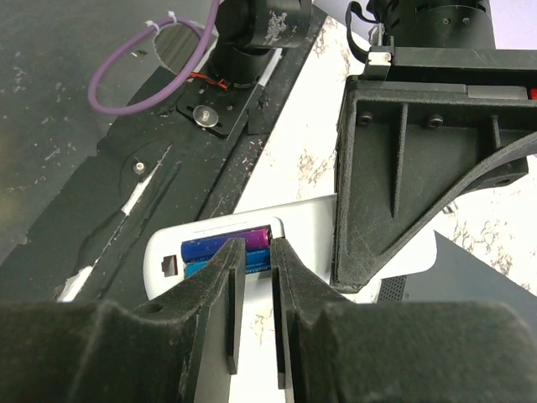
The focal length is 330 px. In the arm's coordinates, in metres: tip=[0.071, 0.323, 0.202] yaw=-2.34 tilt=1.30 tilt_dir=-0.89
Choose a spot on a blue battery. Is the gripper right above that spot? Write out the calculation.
Blue battery: pixel (258, 260)
Where the gripper would land: (255, 248)
Offset right in the picture ≈ 0.001 m
Offset up in the picture ≈ -0.005 m
Picture right, in the arm's axes = (cos(yaw), sin(yaw)) = (cos(-2.34), sin(-2.34)) = (-0.696, -0.718)
Picture up, in the arm's axes = (-sin(yaw), cos(yaw)) = (0.718, -0.696)
Move = offset right * picture right + offset up * picture up = 0.001 * (-0.696, -0.718) + (-0.005) * (0.718, -0.696) = (-0.004, 0.003) m
Goal = tip + move = (0.071, 0.323) + (-0.004, 0.003) = (0.067, 0.326) m
Length of the move = sqrt((-0.004)^2 + 0.003^2) = 0.005 m
Lined up (within 0.02 m)? 0.005 < 0.02, so yes
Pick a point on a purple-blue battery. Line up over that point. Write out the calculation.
Purple-blue battery: pixel (198, 249)
Where the gripper would land: (255, 248)
Offset right in the picture ≈ -0.023 m
Offset up in the picture ≈ 0.001 m
Picture right, in the arm's axes = (cos(yaw), sin(yaw)) = (cos(-2.34), sin(-2.34)) = (-0.696, -0.718)
Picture up, in the arm's axes = (-sin(yaw), cos(yaw)) = (0.718, -0.696)
Move = offset right * picture right + offset up * picture up = -0.023 * (-0.696, -0.718) + 0.001 * (0.718, -0.696) = (0.017, 0.016) m
Goal = tip + move = (0.071, 0.323) + (0.017, 0.016) = (0.088, 0.339) m
Length of the move = sqrt(0.017^2 + 0.016^2) = 0.023 m
Already lined up (within 0.02 m)? 0.023 >= 0.02, so no
